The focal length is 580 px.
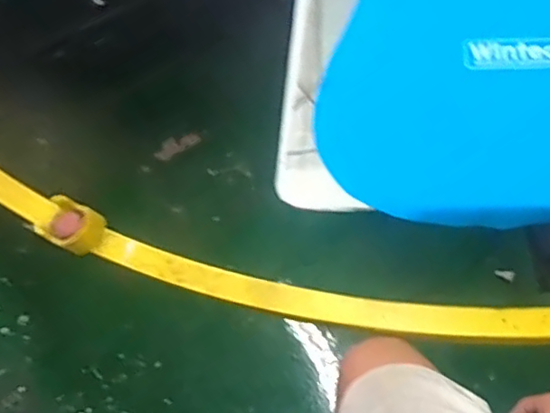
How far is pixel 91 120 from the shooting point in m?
1.957

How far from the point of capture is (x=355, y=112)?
759mm

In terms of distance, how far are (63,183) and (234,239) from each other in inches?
34.40

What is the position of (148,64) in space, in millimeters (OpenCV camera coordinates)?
(-369, -429, 2028)

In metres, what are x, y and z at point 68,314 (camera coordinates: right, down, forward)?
(-0.538, 0.302, 1.689)

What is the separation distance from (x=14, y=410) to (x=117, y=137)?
2.740 feet

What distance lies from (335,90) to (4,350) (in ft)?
4.305

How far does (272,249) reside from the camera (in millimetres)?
1602

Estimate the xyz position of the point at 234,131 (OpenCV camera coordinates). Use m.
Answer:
(-0.111, -0.229, 1.983)

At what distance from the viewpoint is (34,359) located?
1.641m

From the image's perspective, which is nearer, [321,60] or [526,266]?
[321,60]

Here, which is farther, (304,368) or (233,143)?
(233,143)

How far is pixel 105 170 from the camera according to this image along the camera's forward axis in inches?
77.79

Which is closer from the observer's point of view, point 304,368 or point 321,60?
point 321,60

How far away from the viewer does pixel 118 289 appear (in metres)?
1.650

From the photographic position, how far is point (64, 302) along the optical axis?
5.615ft

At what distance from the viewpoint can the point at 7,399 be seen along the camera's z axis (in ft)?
5.209

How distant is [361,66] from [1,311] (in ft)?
4.520

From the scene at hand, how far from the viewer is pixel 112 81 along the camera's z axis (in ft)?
6.542

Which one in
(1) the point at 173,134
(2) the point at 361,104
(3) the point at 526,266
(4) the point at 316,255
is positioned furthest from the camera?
(1) the point at 173,134

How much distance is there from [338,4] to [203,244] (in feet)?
2.944

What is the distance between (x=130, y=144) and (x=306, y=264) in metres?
0.719

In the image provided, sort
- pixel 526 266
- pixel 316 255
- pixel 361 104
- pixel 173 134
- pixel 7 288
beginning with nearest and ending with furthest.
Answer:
pixel 361 104 < pixel 526 266 < pixel 316 255 < pixel 7 288 < pixel 173 134
